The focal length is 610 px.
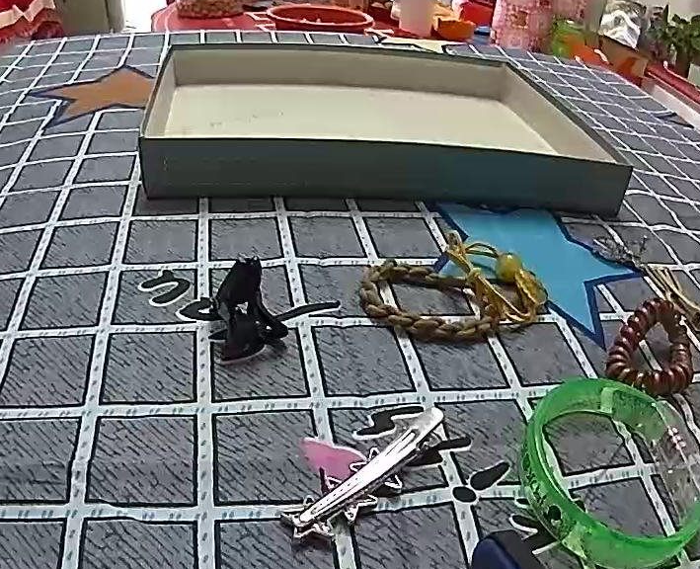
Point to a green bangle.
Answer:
(611, 478)

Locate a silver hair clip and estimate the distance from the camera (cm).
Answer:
(359, 478), 17.6 cm

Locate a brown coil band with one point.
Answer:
(651,350)

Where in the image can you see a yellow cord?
(443, 300)

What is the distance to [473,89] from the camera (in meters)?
0.514

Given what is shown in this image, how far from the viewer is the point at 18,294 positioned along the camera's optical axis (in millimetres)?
235

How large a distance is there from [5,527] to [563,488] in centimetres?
17.9

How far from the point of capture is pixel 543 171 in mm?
338

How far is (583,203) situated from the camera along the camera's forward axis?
355 mm

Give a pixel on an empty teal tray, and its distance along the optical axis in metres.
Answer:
(384, 177), 0.327 metres

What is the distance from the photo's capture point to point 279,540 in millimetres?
161

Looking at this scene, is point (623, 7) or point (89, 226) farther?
point (623, 7)

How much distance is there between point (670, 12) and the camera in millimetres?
2327

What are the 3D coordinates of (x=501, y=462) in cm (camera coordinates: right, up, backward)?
(5.3, -5.8, -19.5)

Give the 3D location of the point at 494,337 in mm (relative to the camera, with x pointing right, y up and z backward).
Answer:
(61, -21, -250)

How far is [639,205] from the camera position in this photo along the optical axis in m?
0.387

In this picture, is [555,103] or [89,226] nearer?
[89,226]

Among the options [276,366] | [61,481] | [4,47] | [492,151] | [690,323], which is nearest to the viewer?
[61,481]

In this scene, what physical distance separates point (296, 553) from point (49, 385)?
109 mm

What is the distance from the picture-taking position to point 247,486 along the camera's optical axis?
0.573 ft

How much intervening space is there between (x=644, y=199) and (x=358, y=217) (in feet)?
0.739

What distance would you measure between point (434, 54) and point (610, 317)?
0.308 m

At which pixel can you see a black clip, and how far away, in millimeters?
(243, 315), 217 millimeters
